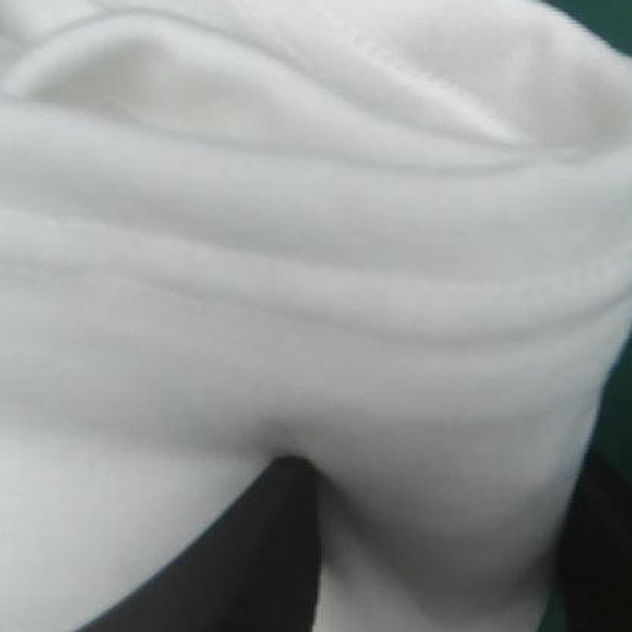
| lateral correction for the T-shirt at x=319, y=287 | left |
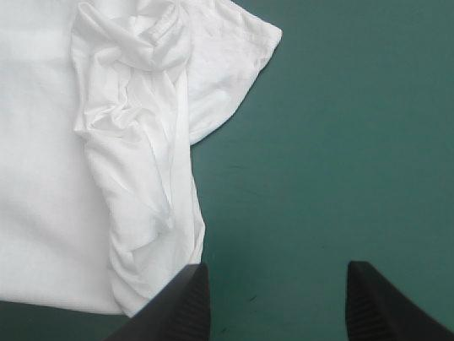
| lateral correction for the T-shirt at x=51, y=194 | left |
